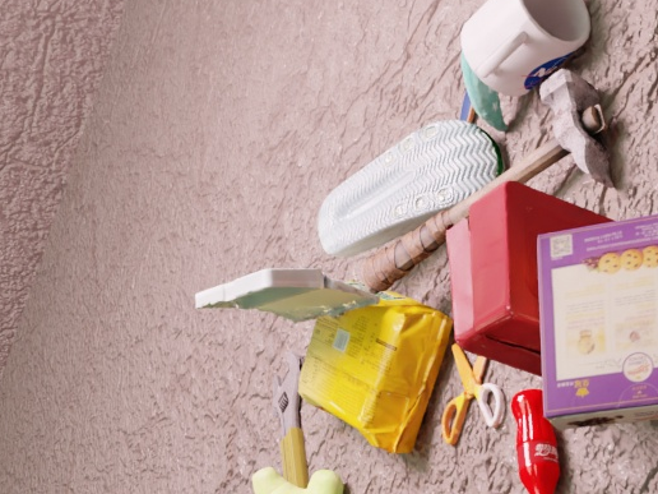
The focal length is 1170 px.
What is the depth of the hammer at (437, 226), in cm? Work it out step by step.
Opposite edges: (371, 291), (587, 81)
Real span parallel to the image plane ~ 29.1 cm
Apparent span = sqrt((587 - 371)**2 + (291 - 81)**2) = 301 px
Distance = focal length * real span / apparent span = 1170 * 29.1 / 301 = 113.1 cm
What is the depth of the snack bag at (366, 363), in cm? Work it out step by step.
Opposite edges: (417, 300), (369, 443)
Real span parallel to the image plane ~ 16.4 cm
Apparent span = sqrt((417 - 369)**2 + (443 - 300)**2) = 151 px
Distance = focal length * real span / apparent span = 1170 * 16.4 / 151 = 127.1 cm
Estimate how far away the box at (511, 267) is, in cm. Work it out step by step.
Opposite edges: (543, 193), (472, 352)
Real span parallel to the image plane ~ 14.3 cm
Apparent span = sqrt((543 - 472)**2 + (352 - 193)**2) = 174 px
Distance = focal length * real span / apparent span = 1170 * 14.3 / 174 = 96.2 cm
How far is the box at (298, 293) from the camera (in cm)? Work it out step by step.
Opposite edges: (194, 296), (378, 300)
Real span parallel to the image plane ~ 19.6 cm
Apparent span = sqrt((378 - 194)**2 + (300 - 296)**2) = 184 px
Distance = focal length * real span / apparent span = 1170 * 19.6 / 184 = 124.6 cm
